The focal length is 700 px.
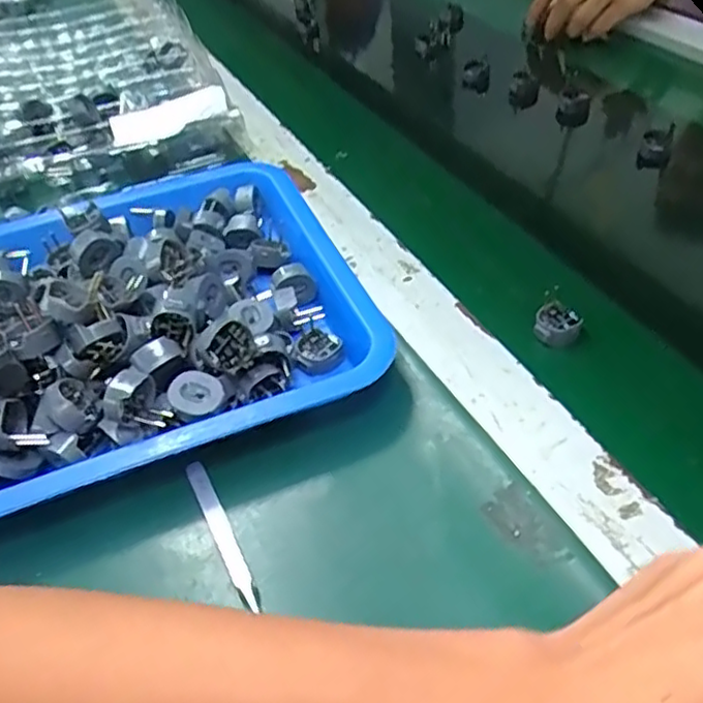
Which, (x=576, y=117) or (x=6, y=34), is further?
(x=6, y=34)

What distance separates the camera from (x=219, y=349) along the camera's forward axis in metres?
0.37

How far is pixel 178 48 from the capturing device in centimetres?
73.3

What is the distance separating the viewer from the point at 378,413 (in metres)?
0.39

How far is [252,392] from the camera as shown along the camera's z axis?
378 millimetres

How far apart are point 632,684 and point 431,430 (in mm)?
176

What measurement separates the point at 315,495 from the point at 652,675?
7.30 inches

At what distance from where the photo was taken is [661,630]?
0.22m

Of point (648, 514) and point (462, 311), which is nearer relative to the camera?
point (648, 514)

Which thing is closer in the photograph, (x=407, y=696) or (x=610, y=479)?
(x=407, y=696)

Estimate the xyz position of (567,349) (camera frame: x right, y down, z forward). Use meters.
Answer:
(0.131, -0.001, 0.424)

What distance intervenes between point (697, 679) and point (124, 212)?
0.46 meters

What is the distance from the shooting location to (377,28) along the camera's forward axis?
6.105ft

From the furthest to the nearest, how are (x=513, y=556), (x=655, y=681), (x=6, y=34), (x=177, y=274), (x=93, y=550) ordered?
1. (x=6, y=34)
2. (x=177, y=274)
3. (x=93, y=550)
4. (x=513, y=556)
5. (x=655, y=681)

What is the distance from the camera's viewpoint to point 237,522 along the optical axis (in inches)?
13.78

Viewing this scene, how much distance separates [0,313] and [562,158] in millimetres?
1242

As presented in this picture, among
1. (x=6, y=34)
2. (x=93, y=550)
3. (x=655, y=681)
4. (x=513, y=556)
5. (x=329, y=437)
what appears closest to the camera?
(x=655, y=681)

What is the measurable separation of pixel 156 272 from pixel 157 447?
11.9 centimetres

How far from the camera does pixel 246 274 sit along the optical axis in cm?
46.4

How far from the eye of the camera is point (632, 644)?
223 millimetres

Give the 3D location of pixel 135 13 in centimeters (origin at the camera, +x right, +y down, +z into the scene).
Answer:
(-25.7, -40.2, 82.9)

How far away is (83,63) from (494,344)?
62.3 centimetres

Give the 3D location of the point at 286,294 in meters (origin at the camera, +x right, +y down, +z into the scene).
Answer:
(-0.040, -0.036, 0.436)
